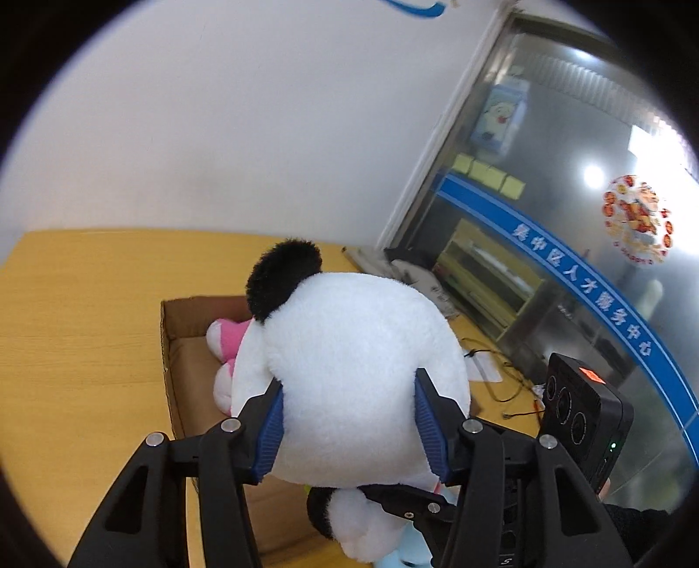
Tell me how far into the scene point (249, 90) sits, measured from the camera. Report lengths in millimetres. Around 488 millimetres.
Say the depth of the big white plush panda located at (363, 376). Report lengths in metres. Its depth is about 0.106 metres.
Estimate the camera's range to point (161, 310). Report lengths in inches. The camera is 11.7 inches from point (161, 310).
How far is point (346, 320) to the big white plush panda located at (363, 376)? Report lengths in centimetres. Looks like 2.6 centimetres.
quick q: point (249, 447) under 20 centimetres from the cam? yes
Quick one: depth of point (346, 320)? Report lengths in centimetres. Approximately 11.7 centimetres.
